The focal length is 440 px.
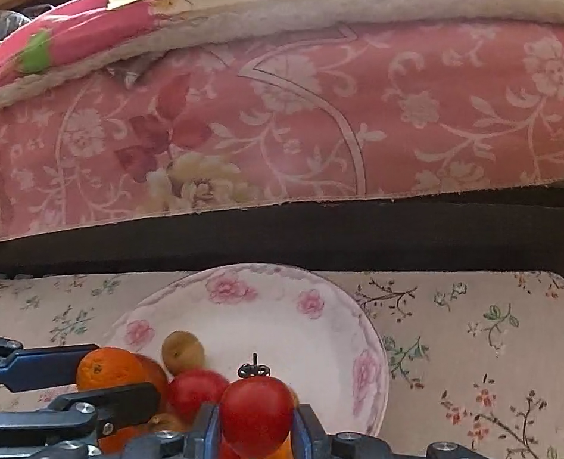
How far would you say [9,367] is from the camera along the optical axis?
149 mm

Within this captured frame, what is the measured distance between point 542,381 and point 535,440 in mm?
35

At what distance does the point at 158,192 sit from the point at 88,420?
208mm

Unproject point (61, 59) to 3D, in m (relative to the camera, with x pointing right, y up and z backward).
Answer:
(-0.159, 0.134, -0.286)

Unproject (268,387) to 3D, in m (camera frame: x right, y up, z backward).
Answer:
(-0.004, -0.048, -0.131)

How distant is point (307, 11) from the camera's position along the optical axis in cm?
23.9

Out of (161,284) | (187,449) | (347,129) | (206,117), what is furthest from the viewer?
(161,284)

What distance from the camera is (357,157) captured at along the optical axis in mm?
261

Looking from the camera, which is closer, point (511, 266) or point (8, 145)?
point (511, 266)

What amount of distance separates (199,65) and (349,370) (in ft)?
0.682

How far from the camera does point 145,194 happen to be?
1.040ft

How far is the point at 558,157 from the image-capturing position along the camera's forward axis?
22.4 centimetres

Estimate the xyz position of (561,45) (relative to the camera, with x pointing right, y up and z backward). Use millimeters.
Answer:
(157, 111, -200)

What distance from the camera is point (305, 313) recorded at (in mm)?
256

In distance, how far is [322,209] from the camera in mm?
284

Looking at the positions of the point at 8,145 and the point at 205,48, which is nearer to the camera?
the point at 205,48

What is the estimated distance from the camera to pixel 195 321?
277 millimetres

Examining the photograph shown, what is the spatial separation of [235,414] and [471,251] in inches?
8.03

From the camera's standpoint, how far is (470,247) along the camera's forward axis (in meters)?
0.269

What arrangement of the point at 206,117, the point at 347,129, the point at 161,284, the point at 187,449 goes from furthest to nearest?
1. the point at 161,284
2. the point at 206,117
3. the point at 347,129
4. the point at 187,449

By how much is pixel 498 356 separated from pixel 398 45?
0.589ft

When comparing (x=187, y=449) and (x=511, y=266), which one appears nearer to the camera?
(x=187, y=449)

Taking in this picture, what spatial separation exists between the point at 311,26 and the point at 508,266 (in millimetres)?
194
